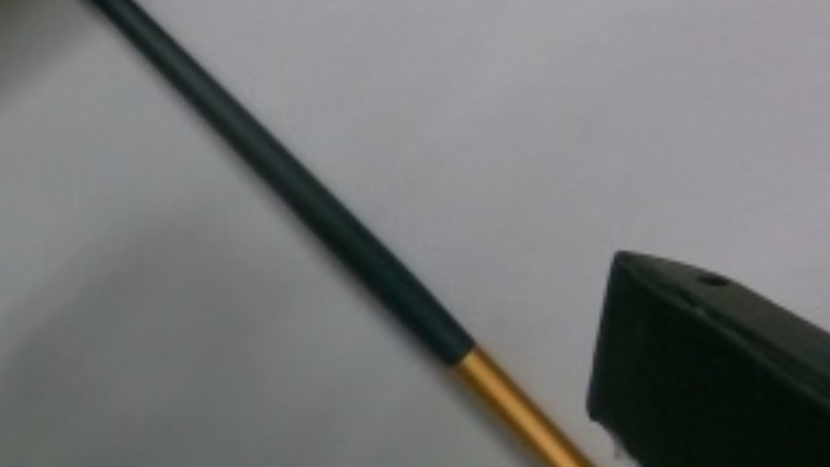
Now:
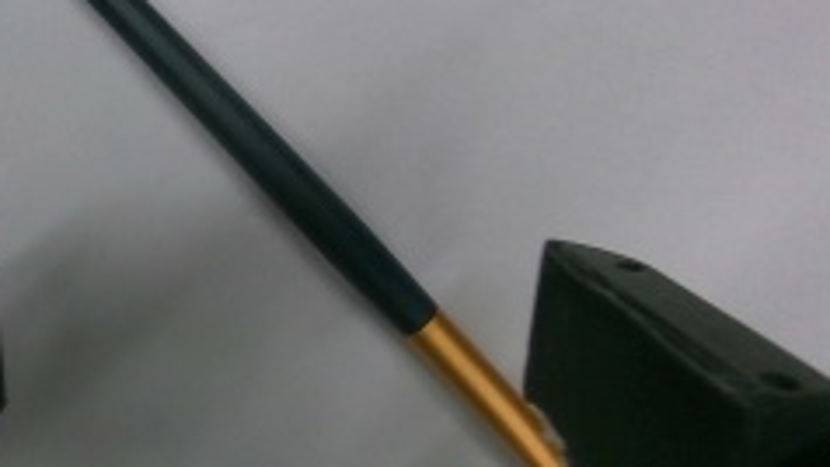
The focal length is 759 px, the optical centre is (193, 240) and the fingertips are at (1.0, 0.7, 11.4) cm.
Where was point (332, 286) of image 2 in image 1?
[373, 317]
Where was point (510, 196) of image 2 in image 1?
[555, 236]
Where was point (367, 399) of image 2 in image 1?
[402, 431]
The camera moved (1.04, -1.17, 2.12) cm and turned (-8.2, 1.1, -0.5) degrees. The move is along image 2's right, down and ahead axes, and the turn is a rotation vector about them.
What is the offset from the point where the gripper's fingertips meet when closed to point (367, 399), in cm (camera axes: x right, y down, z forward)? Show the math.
Match in image 1: (402, 431)
Lens distortion: small
Without the rotation = (402, 431) rotated by (8.2, -1.1, 0.5) degrees = (380, 320)
Parallax in y = 320 - 399 = -79 px
Pixels from centre = 320 - 240 = 80 px
Depth = (focal length * move down - pixels from centre * move ahead) / parallax = (759 * (-1.17) - 80 * 2.12) / (-79) = (-888.03 - 169.6) / (-79) = -1057.63 / (-79) = 13.4 cm
Right of the camera = (x - centre x) * depth / focal length = (367 - 193) * 13.4 / 759 = 3.1 cm
Down from the camera = (y - centre y) * depth / focal length = (399 - 240) * 13.4 / 759 = 2.8 cm
From the fingertips = (right, down, depth) - fingertips = (3.1, 2.8, 13.4) - (1.0, 0.7, 11.4) = (2.1, 2.1, 2.0) cm
Between the fingers? no
